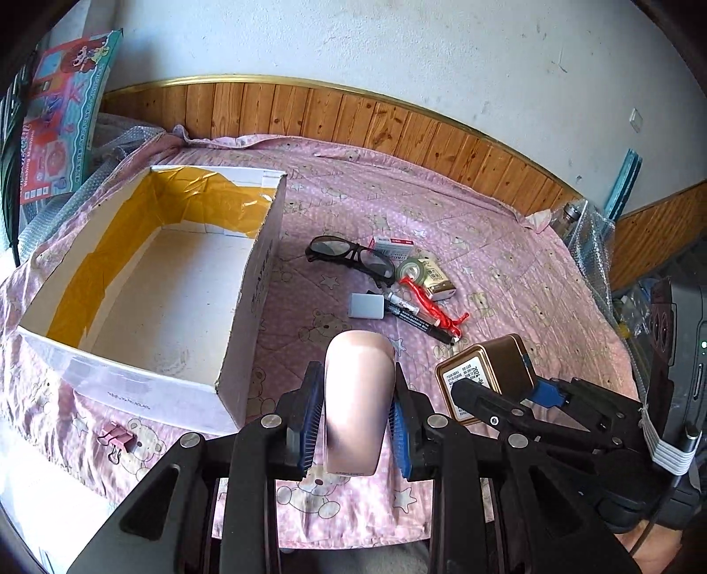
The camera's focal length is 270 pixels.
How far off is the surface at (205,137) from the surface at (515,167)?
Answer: 97.9 centimetres
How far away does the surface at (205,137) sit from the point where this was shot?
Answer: 61.3 centimetres
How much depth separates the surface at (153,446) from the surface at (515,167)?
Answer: 52.2 centimetres
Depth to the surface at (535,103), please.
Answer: 52.5 centimetres
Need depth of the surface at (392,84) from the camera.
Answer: 54.8 centimetres
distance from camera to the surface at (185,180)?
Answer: 31.5 centimetres
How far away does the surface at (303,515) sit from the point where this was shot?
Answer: 17.9 centimetres
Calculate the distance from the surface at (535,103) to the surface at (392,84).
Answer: 46.0 centimetres
